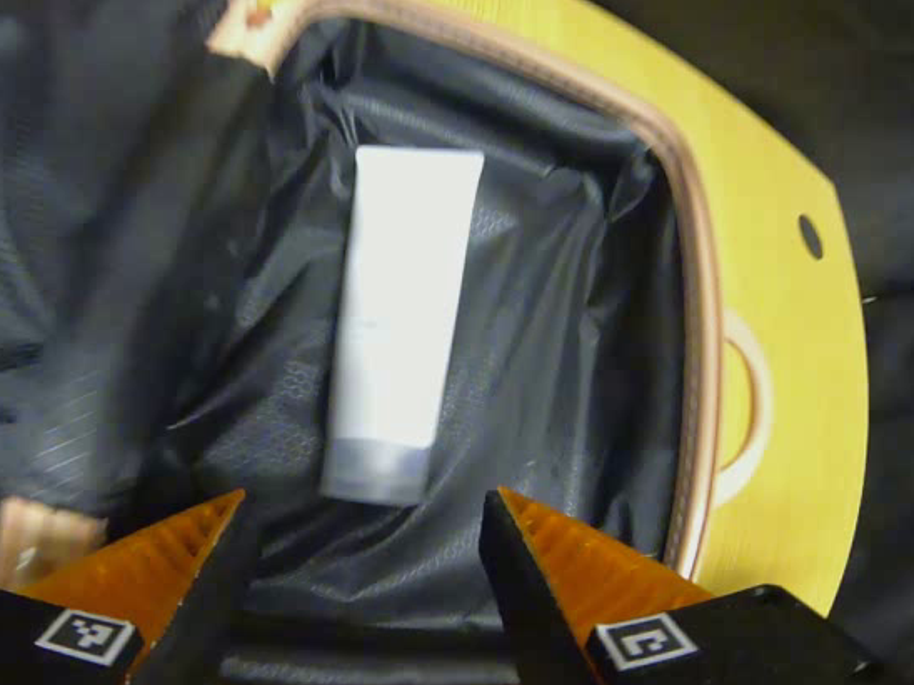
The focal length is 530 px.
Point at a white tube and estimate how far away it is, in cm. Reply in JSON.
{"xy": [399, 320], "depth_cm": 21.2}
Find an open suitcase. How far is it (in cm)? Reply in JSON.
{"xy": [691, 344], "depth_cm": 21.5}
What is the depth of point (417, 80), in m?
0.230
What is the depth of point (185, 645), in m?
0.071
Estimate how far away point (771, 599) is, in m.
0.060
